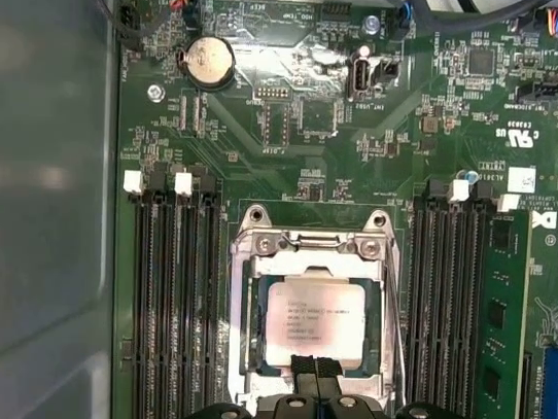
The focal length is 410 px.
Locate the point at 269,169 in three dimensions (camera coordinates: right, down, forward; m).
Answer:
(-0.004, -0.018, 0.186)

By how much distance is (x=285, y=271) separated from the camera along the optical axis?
0.591 ft

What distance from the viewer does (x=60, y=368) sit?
0.485ft

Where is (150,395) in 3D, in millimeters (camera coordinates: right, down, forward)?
(-59, 86, 186)

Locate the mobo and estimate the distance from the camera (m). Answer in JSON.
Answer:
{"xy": [303, 121], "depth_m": 0.186}

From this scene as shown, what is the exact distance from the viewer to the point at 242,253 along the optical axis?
0.184 meters

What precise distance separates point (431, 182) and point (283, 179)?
2.54 inches

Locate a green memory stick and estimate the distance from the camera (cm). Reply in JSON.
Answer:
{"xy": [496, 326], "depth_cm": 17.0}

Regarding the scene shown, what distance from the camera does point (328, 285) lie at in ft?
0.589

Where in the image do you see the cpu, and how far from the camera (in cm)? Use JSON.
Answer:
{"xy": [316, 320], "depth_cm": 17.9}

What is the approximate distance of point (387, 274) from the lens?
185 millimetres

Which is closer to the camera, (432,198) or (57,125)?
(57,125)

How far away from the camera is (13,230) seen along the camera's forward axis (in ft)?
0.390

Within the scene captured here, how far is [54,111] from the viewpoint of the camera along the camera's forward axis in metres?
0.138

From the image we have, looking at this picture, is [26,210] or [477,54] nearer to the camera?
[26,210]

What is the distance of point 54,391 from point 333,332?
0.363 ft

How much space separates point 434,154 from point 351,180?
0.134 feet

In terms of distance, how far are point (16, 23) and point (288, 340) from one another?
149 millimetres

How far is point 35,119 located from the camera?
0.127 metres

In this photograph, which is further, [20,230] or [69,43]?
[69,43]
